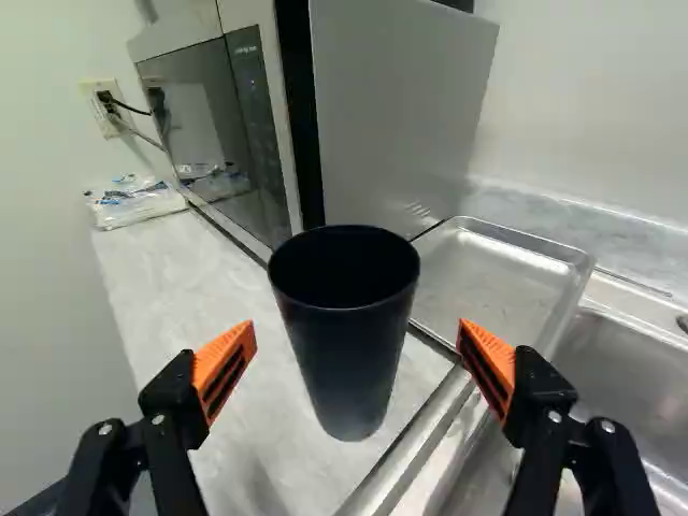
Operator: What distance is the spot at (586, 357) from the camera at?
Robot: 36.1 centimeters
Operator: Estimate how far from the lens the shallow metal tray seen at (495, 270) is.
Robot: 41.2 centimeters
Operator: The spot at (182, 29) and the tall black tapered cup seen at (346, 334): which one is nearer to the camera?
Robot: the tall black tapered cup seen at (346, 334)
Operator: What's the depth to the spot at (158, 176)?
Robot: 65.4 centimeters
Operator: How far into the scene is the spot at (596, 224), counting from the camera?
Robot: 40.2 centimeters
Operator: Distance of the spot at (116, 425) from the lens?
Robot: 10.4 centimeters
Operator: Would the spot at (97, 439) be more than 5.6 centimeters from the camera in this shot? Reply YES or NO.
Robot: YES
